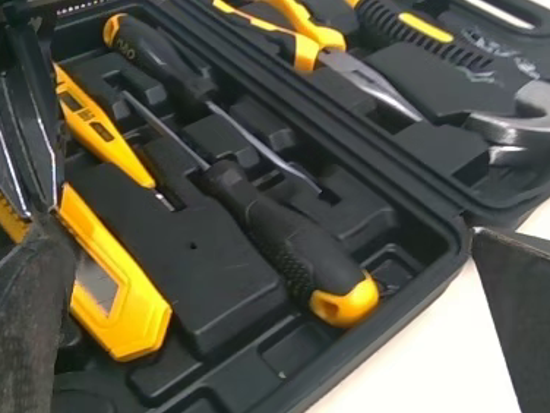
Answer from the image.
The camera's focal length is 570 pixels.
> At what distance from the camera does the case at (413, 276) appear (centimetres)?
22 cm
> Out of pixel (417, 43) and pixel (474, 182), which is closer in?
pixel (474, 182)
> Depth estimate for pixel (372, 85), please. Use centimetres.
29 cm
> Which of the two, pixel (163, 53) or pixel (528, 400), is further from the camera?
pixel (163, 53)
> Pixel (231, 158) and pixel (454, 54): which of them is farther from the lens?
pixel (454, 54)
